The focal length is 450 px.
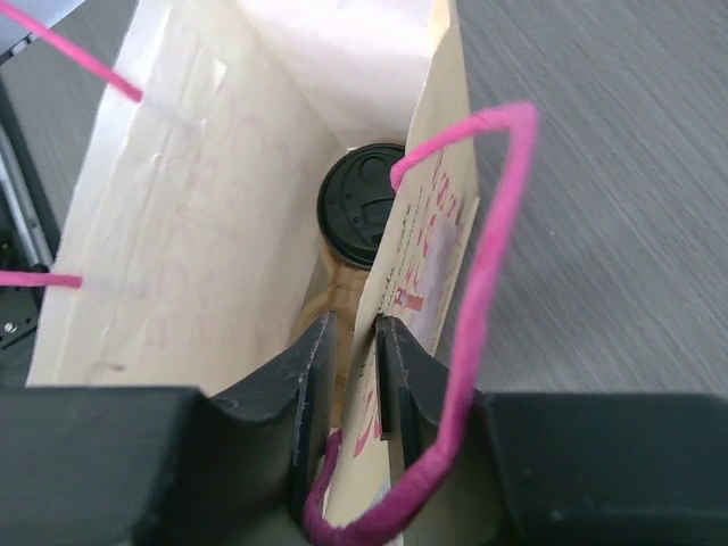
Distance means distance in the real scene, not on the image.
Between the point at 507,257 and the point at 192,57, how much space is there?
0.925ft

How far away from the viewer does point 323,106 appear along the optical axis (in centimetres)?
28.8

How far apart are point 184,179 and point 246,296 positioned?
0.294 feet

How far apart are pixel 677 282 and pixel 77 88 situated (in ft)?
2.120

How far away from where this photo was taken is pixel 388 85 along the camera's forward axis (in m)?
0.242

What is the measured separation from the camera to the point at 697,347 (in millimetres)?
340

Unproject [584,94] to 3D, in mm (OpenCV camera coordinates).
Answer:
(190, -154, 383)

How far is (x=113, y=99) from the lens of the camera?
17.6 cm

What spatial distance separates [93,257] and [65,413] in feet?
0.549

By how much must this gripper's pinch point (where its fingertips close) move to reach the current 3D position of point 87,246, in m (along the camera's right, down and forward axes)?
(-0.107, -0.028, 0.024)

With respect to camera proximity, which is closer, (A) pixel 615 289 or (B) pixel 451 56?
(B) pixel 451 56

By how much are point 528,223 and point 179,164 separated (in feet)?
0.934

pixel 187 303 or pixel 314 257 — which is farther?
pixel 314 257

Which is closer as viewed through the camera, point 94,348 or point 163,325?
point 94,348

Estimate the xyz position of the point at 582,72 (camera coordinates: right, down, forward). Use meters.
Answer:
(0.190, -0.175, 0.386)

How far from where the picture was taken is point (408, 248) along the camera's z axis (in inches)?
6.44

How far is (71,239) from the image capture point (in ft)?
0.555

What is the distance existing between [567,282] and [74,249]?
0.342 meters

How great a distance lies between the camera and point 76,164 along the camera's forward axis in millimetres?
501

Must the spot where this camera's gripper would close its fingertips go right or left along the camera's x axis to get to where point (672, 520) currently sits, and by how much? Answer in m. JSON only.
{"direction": "right", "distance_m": 0.023}

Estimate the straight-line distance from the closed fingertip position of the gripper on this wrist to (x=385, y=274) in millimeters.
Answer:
21

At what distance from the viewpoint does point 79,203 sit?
0.171 metres

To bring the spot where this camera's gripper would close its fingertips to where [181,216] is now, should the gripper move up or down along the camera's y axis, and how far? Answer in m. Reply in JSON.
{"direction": "up", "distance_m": 0.045}

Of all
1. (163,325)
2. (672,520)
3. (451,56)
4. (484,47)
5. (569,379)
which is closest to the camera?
(672,520)

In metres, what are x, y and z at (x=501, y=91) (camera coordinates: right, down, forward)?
(0.122, -0.164, 0.400)

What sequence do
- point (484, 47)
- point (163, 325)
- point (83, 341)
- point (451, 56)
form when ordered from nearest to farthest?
point (451, 56) → point (83, 341) → point (163, 325) → point (484, 47)

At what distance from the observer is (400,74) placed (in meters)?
0.228
